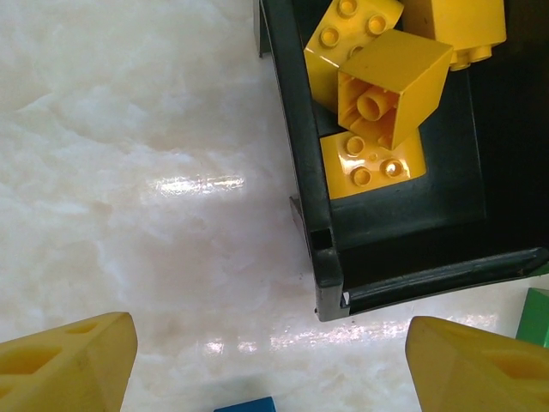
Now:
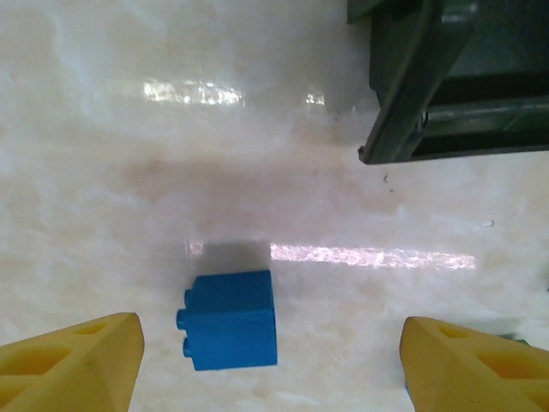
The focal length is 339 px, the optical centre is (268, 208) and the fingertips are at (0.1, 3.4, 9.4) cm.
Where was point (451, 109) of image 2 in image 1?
[363, 289]
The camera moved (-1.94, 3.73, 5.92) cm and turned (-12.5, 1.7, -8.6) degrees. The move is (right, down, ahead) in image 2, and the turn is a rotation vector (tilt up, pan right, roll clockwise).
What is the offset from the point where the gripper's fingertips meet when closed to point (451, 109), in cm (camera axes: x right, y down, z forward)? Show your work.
Same point in image 1: (363, 289)
Lens distortion: small
With the camera's turn undone = (363, 289) rotated by (12.5, -1.7, 8.6) degrees = (342, 225)
Parallax in y = 225 - 109 = 116 px
Pixels from centre = 225 - 208 = 17 px
Depth = (focal length · move down - pixels from centre · move ahead) / parallax = (339 · 3.73 - 17 · 5.92) / 116 = (1264.47 - 100.64) / 116 = 1163.83 / 116 = 10.0 cm
Right of the camera = (x - centre x) · depth / focal length = (451 - 268) · 10.0 / 339 = 5.4 cm
Down from the camera = (y - centre y) · depth / focal length = (109 - 208) · 10.0 / 339 = -2.9 cm
From the fingertips = (right, down, depth) - fingertips = (5.4, -2.9, 10.0) - (0.1, 3.4, 9.4) = (5.3, -6.3, 0.6) cm
Would closing now pinch that exact spot? no
